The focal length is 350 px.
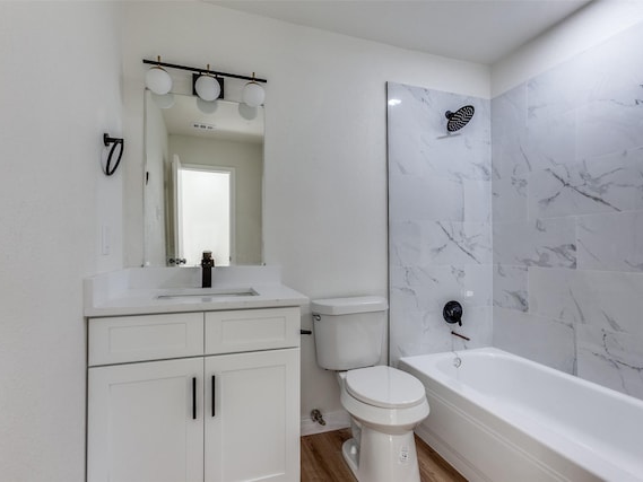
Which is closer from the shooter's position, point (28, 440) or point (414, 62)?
point (28, 440)

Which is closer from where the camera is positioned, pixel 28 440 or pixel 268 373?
pixel 28 440

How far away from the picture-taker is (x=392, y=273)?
2251 millimetres

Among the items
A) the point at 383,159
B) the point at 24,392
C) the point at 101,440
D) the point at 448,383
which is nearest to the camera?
the point at 24,392

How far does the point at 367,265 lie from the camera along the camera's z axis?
7.28 ft

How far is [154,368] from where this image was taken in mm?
1327

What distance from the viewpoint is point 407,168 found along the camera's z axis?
230 cm

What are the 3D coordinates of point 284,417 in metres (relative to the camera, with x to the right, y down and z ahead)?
(-0.16, 0.75, 1.49)

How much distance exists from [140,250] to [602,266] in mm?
2396

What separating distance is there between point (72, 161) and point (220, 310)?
72cm

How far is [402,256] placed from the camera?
2.28 m

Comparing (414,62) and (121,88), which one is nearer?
(121,88)

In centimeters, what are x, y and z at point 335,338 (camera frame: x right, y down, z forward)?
(8, 54, 195)

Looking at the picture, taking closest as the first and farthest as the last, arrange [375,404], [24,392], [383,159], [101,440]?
[24,392] → [101,440] → [375,404] → [383,159]

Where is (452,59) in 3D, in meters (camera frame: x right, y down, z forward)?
(0.93, -1.28, 2.45)

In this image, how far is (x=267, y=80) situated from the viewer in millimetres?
2026

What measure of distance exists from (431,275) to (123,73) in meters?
2.12

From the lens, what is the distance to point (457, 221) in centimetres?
242

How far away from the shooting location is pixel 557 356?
6.65 feet

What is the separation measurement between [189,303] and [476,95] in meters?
2.38

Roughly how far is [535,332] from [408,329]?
2.57ft

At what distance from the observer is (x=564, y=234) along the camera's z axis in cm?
199

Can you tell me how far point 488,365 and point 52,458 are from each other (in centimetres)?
226
